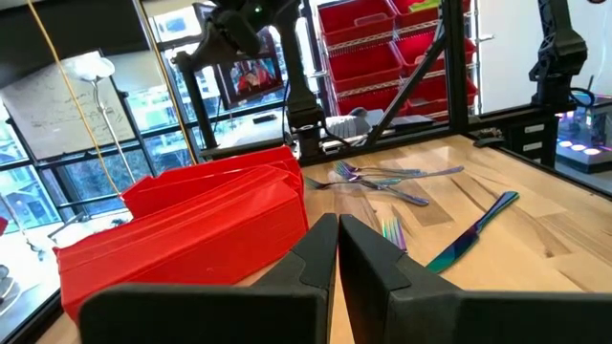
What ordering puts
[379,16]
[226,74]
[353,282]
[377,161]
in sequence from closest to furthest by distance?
[353,282], [377,161], [226,74], [379,16]

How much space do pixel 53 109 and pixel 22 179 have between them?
34.14 inches

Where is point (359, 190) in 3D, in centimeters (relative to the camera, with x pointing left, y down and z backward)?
(-9.3, 2.9, -57.6)

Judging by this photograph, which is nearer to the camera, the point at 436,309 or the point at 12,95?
the point at 436,309

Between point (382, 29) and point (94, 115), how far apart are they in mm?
3106

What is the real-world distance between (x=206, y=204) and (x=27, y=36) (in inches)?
159.36

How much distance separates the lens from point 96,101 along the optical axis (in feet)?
10.49

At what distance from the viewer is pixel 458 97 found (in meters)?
0.78

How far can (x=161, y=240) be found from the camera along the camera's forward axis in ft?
1.18

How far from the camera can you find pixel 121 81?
10.562 ft

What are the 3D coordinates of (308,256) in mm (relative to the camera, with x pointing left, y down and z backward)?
(0, 19, -72)

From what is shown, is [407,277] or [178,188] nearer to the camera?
[407,277]

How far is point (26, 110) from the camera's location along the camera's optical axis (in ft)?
10.84

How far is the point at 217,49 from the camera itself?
0.46m

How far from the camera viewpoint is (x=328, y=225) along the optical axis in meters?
0.09

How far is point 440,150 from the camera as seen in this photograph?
0.70 m

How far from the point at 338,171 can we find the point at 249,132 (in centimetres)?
91.4

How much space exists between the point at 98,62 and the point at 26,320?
3.33 metres

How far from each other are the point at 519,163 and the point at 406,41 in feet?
9.06

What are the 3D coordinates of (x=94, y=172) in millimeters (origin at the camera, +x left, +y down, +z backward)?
(2426, -31, -3468)

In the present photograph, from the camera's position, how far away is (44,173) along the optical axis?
3.45 m

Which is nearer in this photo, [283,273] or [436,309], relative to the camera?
[436,309]

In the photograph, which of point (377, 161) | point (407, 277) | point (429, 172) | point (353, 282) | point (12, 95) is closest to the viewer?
point (407, 277)
